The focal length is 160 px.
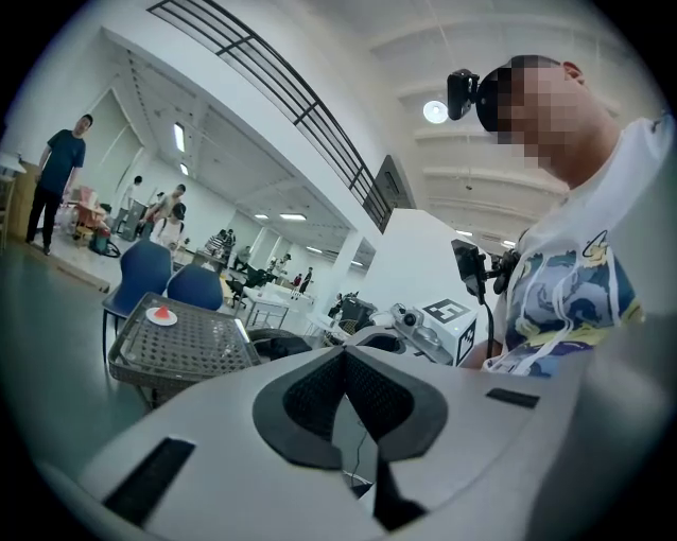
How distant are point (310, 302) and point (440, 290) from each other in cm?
432.3

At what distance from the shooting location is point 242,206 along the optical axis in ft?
17.512

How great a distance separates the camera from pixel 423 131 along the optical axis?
136.89 inches

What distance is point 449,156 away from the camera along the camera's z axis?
368.8 centimetres

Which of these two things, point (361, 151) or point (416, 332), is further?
point (361, 151)

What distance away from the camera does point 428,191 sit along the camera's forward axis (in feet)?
17.546

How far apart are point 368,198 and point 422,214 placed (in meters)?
1.347

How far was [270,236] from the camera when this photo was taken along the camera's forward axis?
615.4 cm

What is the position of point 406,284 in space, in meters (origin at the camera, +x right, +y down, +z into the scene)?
(1.424, 0.302, 3.183)

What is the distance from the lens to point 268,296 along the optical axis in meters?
2.403

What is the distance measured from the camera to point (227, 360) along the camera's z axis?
0.580 metres

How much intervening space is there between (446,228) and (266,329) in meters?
3.687

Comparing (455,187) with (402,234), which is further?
(455,187)

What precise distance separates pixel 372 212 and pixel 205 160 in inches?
178.72

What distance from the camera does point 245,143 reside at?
2028mm

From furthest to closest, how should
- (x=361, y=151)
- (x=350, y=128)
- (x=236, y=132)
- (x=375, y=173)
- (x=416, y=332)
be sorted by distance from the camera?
(x=375, y=173), (x=361, y=151), (x=350, y=128), (x=236, y=132), (x=416, y=332)

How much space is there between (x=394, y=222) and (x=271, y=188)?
3.088 meters

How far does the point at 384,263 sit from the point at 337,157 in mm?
2422

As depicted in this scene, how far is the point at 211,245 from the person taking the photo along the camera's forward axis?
3.432 m

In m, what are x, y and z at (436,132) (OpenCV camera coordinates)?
(2.792, -3.950, 3.257)

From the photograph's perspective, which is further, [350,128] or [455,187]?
[455,187]

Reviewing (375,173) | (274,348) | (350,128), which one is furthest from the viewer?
(375,173)

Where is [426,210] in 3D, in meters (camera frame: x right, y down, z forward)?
(3.488, -2.390, 5.701)
